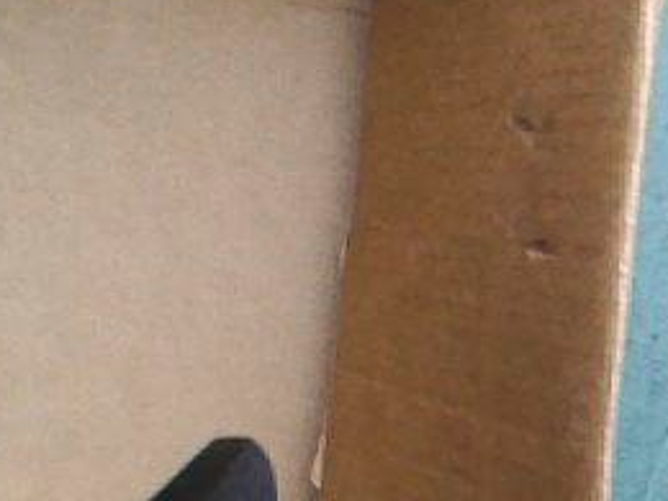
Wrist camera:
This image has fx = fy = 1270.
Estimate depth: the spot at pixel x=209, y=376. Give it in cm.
29.3

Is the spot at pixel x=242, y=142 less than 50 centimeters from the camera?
yep

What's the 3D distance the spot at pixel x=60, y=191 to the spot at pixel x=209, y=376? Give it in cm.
5.3

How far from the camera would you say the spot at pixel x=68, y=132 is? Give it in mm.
296

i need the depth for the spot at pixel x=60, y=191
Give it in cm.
29.5

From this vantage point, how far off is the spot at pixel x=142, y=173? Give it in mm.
294

